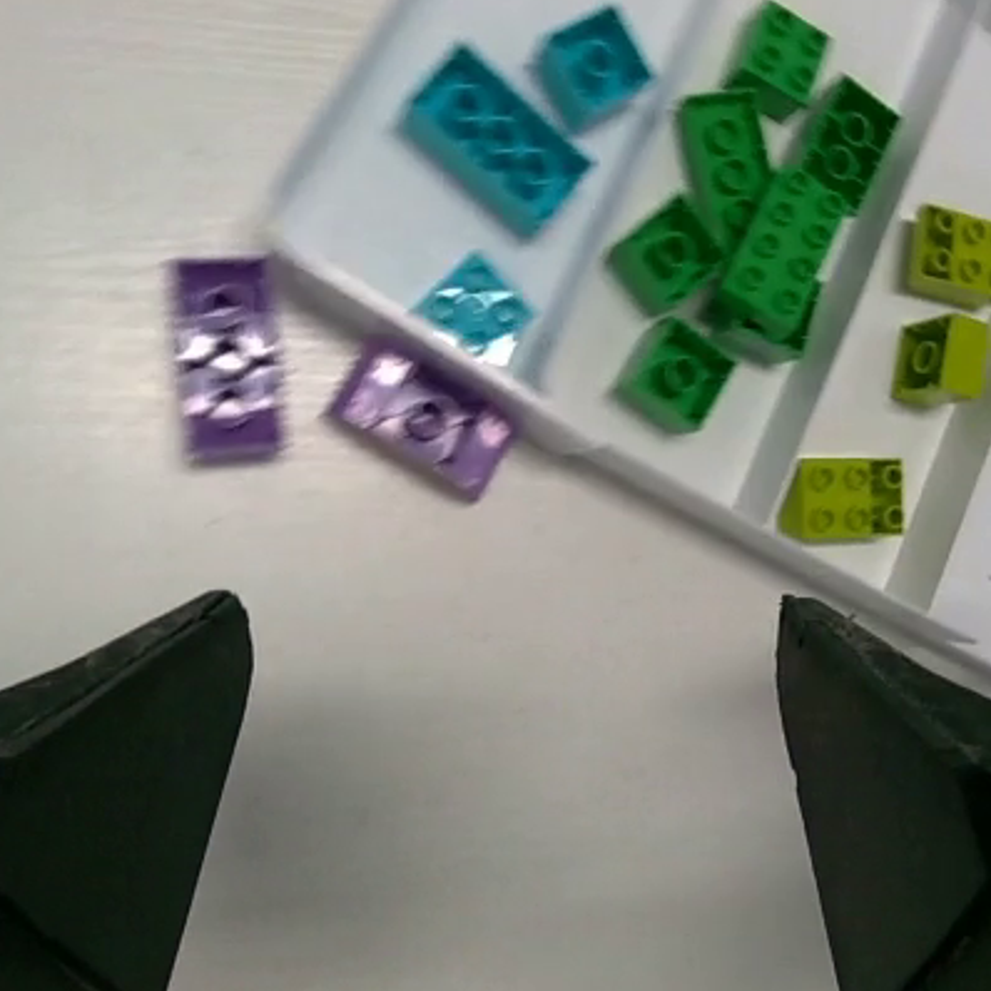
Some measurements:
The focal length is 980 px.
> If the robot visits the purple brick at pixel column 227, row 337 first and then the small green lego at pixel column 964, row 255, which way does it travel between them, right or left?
Right
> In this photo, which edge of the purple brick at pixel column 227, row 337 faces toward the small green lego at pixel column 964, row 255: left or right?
Right
